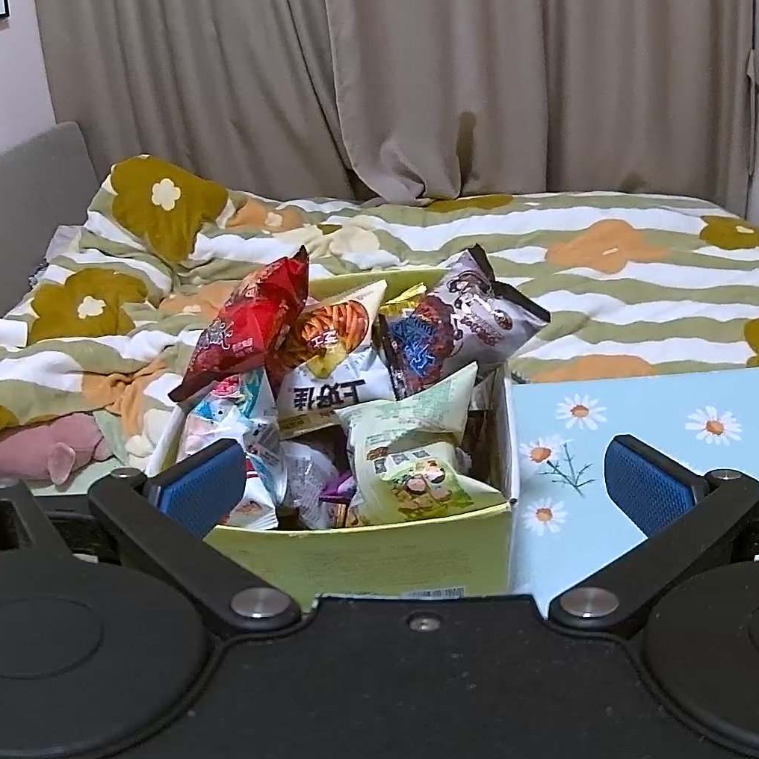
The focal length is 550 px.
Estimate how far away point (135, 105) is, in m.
1.44
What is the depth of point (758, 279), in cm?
102.7
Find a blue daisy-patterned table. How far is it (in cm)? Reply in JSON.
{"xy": [718, 432], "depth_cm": 47.7}
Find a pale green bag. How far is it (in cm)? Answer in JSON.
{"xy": [419, 462], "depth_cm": 27.8}
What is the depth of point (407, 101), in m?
1.41
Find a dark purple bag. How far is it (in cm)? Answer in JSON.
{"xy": [456, 320], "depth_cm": 35.0}
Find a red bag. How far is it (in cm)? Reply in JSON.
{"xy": [255, 328], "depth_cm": 32.4}
